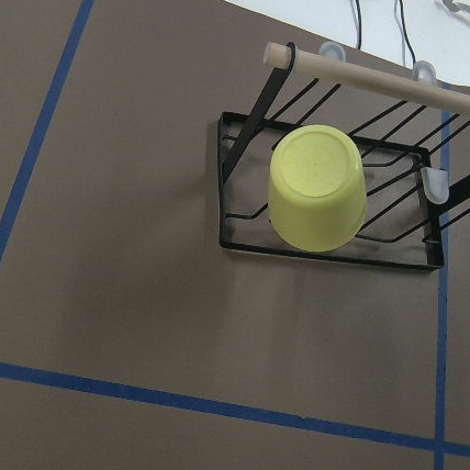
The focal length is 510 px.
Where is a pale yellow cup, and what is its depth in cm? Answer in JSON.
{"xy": [315, 181], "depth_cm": 31.6}
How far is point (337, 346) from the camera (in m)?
0.46
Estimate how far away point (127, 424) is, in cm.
38.7
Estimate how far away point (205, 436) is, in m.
0.40
